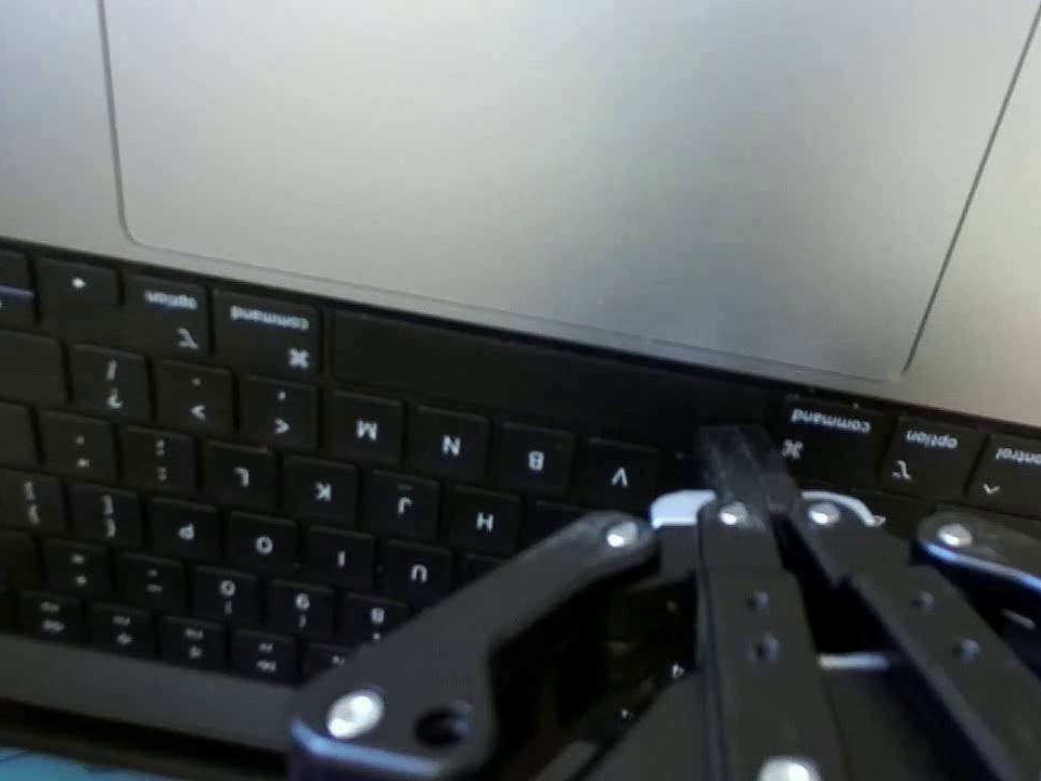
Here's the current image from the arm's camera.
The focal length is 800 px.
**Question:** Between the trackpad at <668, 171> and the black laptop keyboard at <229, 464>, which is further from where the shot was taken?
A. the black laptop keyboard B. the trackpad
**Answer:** A

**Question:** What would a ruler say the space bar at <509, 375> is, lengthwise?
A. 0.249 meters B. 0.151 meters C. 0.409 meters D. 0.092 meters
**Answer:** D

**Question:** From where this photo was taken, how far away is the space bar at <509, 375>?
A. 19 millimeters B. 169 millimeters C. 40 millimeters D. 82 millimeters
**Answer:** B

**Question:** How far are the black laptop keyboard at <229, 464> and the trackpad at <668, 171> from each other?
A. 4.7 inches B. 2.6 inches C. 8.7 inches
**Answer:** A

